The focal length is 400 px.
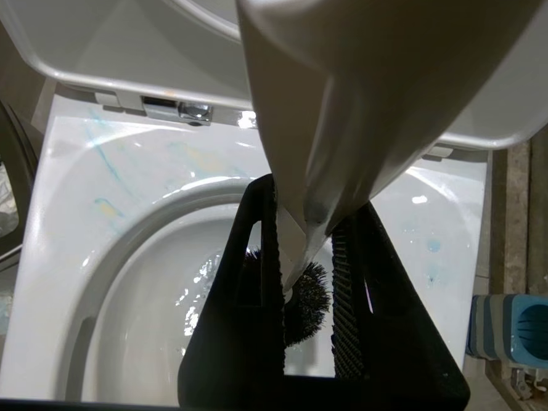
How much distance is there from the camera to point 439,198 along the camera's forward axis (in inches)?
14.34

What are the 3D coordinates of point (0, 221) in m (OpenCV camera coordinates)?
(-0.355, 0.021, 0.503)

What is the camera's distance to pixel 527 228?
0.764 m

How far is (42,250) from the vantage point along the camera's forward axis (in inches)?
12.82

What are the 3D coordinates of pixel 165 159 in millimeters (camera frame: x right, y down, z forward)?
(-96, -41, 350)

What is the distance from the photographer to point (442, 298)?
0.347m

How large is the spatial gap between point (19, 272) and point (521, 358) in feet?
2.135

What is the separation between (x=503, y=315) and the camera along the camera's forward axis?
0.615 metres

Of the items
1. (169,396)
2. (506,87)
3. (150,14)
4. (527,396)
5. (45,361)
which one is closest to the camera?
(150,14)

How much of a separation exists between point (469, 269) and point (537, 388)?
1.596ft

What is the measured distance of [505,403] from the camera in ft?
2.384

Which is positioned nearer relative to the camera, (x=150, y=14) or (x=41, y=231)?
(x=150, y=14)

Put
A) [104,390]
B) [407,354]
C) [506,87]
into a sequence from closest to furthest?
1. [407,354]
2. [506,87]
3. [104,390]

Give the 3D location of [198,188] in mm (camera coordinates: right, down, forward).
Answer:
(-67, -15, 352)

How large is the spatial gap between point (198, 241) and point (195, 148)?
0.121m

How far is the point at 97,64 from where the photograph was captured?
0.977 ft

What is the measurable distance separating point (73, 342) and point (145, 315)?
106 millimetres

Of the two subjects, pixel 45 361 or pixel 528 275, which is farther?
pixel 528 275

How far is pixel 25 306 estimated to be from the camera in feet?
1.035

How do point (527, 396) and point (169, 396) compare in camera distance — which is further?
point (527, 396)

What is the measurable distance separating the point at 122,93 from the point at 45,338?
0.681ft

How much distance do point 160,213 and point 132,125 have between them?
0.082 meters

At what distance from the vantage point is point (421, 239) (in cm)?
35.6
